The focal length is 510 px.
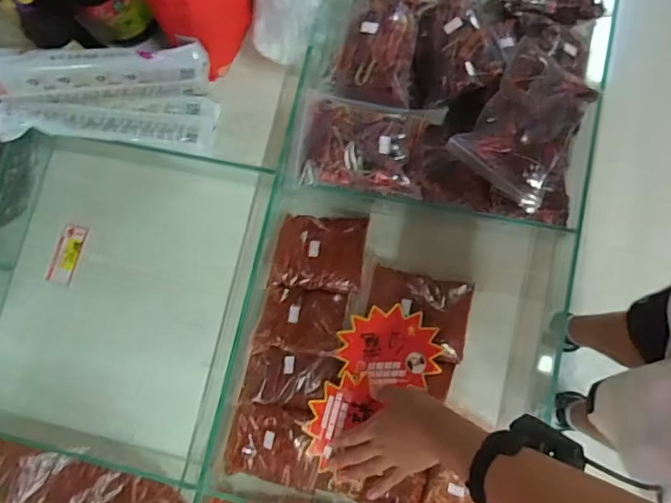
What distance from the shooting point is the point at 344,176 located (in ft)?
2.120

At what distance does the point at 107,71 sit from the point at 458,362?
1.998 ft

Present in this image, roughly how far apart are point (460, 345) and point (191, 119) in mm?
508

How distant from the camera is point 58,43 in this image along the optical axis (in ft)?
2.296

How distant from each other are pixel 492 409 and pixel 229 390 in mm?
359

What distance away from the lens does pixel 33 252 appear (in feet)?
2.615

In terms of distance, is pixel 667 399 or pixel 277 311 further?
pixel 277 311

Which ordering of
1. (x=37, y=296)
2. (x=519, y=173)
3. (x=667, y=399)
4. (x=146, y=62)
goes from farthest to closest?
(x=37, y=296) → (x=146, y=62) → (x=519, y=173) → (x=667, y=399)

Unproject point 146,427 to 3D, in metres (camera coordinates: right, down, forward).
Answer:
(-0.267, 0.249, 0.734)

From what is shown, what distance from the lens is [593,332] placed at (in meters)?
1.111

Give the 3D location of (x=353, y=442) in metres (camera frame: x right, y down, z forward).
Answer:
(0.022, 0.233, 0.617)

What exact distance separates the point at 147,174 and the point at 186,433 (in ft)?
1.305

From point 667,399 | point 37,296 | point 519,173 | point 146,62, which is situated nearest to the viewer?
point 667,399

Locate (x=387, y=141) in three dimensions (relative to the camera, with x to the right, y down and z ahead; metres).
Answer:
(0.065, -0.135, 0.623)

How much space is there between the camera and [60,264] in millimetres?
791

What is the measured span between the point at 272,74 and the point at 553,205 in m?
0.477

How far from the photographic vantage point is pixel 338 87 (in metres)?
0.683

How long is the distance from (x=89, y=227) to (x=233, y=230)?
22.4 centimetres

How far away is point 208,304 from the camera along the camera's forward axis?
76.5cm

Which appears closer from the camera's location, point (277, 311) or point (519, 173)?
point (519, 173)

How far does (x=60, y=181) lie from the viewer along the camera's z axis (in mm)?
821

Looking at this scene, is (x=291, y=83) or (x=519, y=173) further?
(x=291, y=83)

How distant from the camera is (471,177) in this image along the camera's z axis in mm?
662
